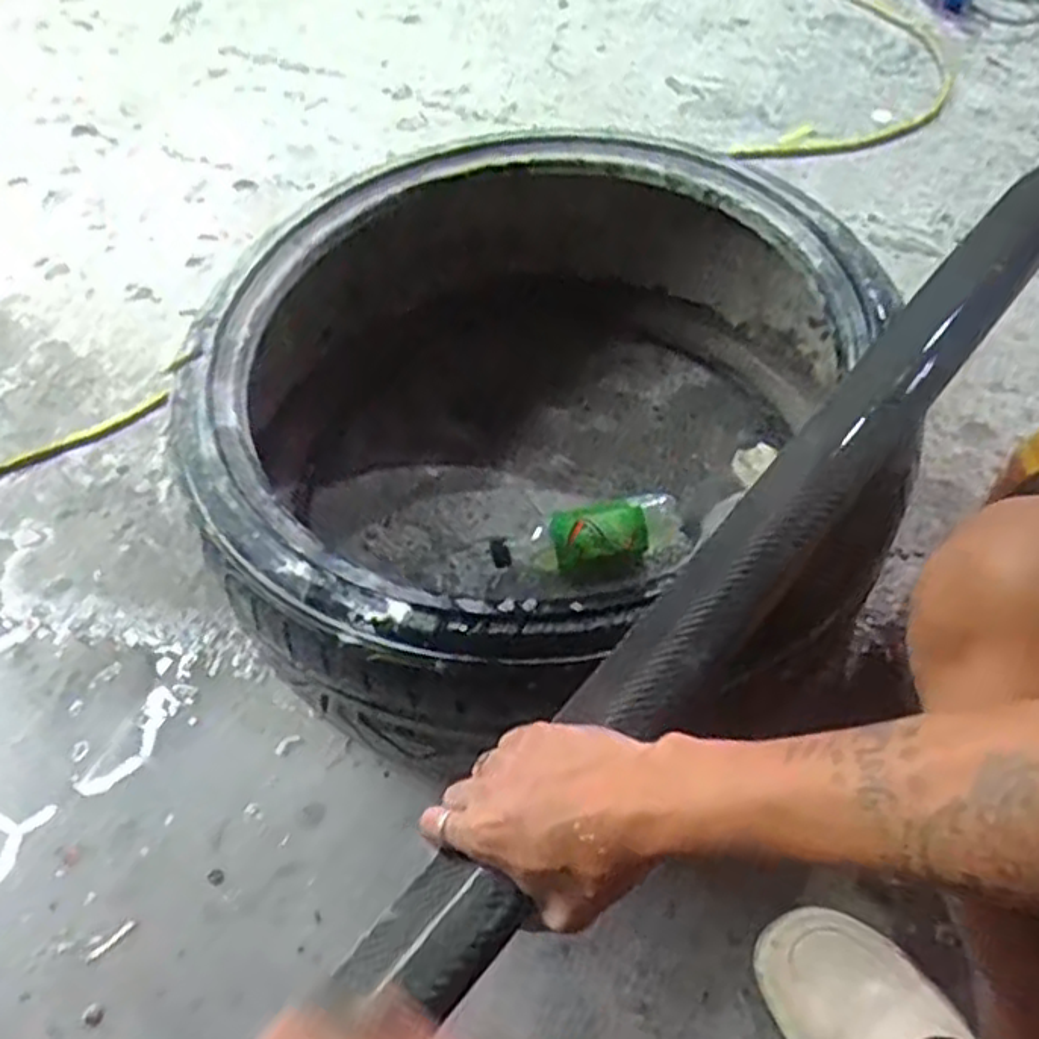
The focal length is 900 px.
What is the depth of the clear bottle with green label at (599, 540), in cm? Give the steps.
Opposite edges: (492, 562), (680, 521)
True size ≈ 19.4 cm
Apparent size = √((680 − 492)² + (562 − 521)²) = 192 px
Depth = focal length × true size / apparent size = 900 × 19.4 / 192 = 90.9 cm
